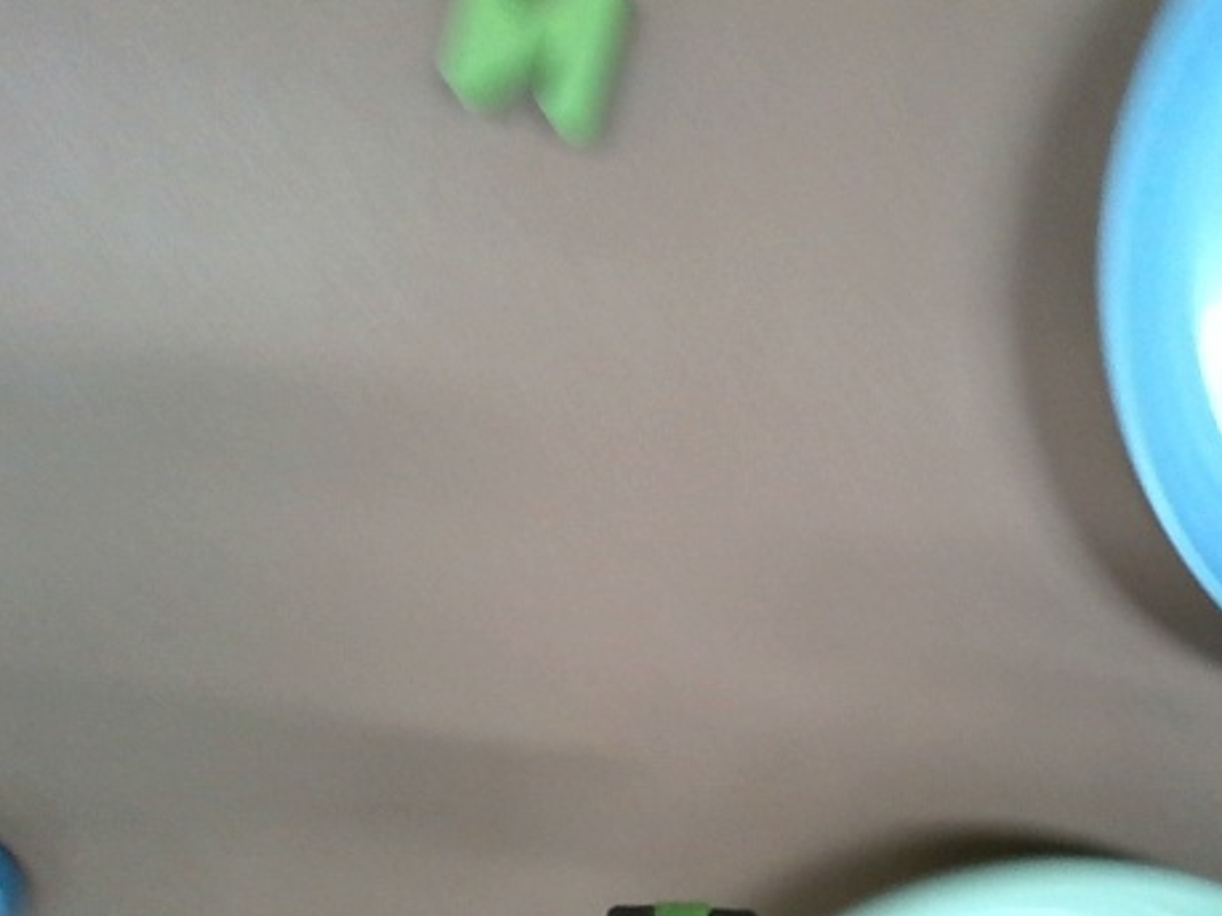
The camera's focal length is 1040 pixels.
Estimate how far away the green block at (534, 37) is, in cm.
21.5
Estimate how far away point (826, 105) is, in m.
0.22
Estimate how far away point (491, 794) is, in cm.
24.5
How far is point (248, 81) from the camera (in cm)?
21.2
